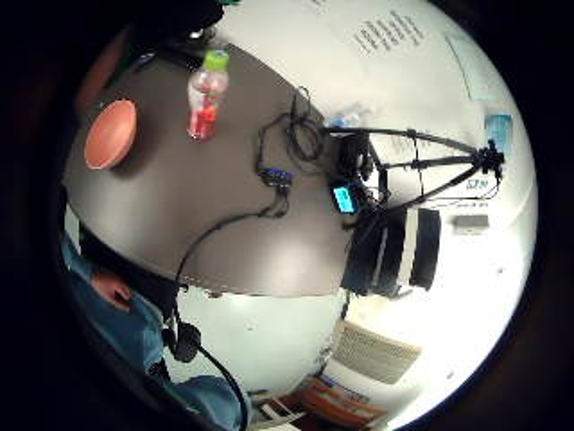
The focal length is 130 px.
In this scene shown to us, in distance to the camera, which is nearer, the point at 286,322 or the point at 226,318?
the point at 226,318

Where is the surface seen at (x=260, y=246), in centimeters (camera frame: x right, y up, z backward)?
(-8.4, -10.9, -36.1)

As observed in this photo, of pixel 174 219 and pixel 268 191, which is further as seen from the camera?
pixel 268 191

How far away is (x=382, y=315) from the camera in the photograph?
1.537 metres

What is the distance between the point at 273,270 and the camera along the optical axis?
1.248ft

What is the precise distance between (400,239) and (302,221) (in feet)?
2.749

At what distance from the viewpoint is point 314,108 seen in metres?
0.513

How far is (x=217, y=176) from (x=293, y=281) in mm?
390

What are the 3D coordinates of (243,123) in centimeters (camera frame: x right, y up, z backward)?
(-13.6, 23.9, -33.1)

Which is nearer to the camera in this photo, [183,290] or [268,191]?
[268,191]

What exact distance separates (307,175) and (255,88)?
35.3cm

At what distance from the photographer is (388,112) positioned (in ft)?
1.315

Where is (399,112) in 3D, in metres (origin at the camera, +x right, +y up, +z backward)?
(0.438, 0.388, -0.374)

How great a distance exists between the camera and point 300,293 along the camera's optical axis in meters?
0.439

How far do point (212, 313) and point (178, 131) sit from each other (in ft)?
4.368

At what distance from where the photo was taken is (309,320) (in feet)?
4.948

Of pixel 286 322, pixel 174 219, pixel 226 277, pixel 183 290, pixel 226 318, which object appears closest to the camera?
pixel 174 219

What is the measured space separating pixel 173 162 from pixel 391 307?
2.834 metres

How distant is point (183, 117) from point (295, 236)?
1.521 feet

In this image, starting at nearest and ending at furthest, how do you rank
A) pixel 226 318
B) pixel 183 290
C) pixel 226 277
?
pixel 226 277
pixel 183 290
pixel 226 318

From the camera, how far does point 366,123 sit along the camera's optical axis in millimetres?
476

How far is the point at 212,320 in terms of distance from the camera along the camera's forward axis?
2.787 ft

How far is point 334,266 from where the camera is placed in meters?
0.559
